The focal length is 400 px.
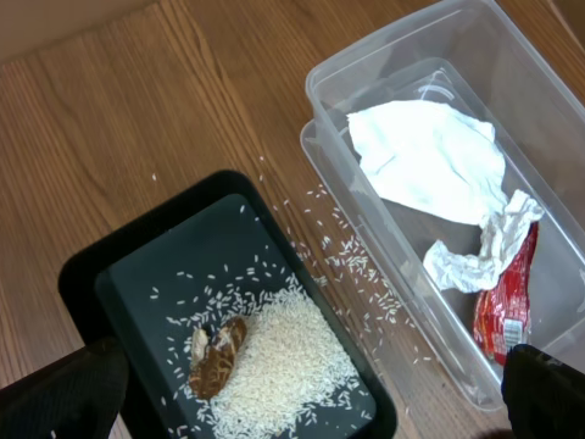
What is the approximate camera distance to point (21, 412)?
0.065 metres

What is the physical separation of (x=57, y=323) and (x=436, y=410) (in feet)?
1.167

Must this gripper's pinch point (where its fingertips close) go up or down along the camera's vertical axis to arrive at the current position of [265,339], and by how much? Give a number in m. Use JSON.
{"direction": "down", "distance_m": 0.075}

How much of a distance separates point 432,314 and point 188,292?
8.84 inches

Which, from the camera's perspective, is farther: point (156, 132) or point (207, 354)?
point (156, 132)

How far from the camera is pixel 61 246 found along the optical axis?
0.395 metres

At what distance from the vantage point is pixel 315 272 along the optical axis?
0.381 metres

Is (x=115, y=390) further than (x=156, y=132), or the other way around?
(x=156, y=132)

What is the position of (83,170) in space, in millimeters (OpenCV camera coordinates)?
(-212, -50, 415)

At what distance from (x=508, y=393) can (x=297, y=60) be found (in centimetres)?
41.6

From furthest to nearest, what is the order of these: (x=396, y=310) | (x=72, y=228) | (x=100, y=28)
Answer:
(x=100, y=28) → (x=72, y=228) → (x=396, y=310)

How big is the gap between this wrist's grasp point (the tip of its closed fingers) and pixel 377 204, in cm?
21.5

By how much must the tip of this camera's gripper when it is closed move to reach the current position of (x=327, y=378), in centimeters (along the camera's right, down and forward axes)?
(2.6, 10.9, 25.8)

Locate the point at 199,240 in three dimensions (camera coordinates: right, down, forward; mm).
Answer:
(-89, 21, 389)

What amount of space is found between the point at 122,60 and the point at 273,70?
6.57 inches

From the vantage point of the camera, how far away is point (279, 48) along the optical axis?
1.464ft

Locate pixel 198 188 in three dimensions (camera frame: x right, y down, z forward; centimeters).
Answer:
(-8.9, -2.9, 38.3)

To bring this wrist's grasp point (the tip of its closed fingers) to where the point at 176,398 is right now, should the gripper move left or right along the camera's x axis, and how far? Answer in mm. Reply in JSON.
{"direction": "left", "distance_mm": 107}

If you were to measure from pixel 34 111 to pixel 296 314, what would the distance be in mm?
349

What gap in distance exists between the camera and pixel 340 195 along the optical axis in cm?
39.9

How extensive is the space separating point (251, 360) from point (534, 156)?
340 mm

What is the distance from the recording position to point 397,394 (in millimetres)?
351

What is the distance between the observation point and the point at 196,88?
1.427 ft

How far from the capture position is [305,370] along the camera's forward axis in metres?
0.355

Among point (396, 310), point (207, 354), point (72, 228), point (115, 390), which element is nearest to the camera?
point (115, 390)

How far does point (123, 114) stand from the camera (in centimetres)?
43.0

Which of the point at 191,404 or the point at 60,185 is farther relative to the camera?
the point at 60,185
